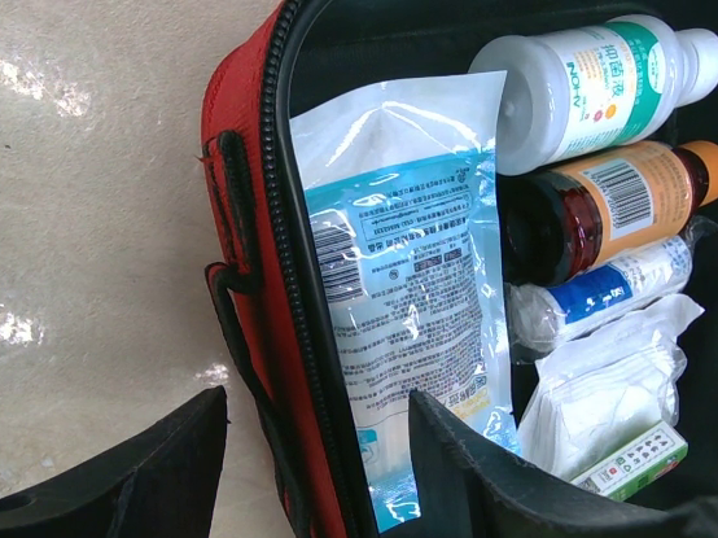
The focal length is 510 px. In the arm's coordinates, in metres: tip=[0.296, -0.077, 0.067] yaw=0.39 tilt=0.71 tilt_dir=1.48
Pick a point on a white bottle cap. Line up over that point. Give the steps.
White bottle cap: pixel (703, 46)
Going straight down, the gripper lands at: (316, 398)
Gap right in the picture ≈ 0.157 m
Gap up in the picture ≈ 0.115 m
Picture right, in the arm's axes = (cos(yaw), sin(yaw)) = (cos(0.39), sin(0.39)) = (0.925, 0.380)
Picture up, in the arm's axes = (-sin(yaw), cos(yaw)) = (-0.380, 0.925)
Move = gap right * picture right + gap up * picture up = 0.157 * (0.925, 0.380) + 0.115 * (-0.380, 0.925) = (0.102, 0.166) m
Goal = tip + move = (0.296, -0.077) + (0.102, 0.166) = (0.398, 0.089) m
Distance to move = sqrt(0.102^2 + 0.166^2) = 0.195 m
Already lined up (within 0.02 m)? 0.195 >= 0.02, so no
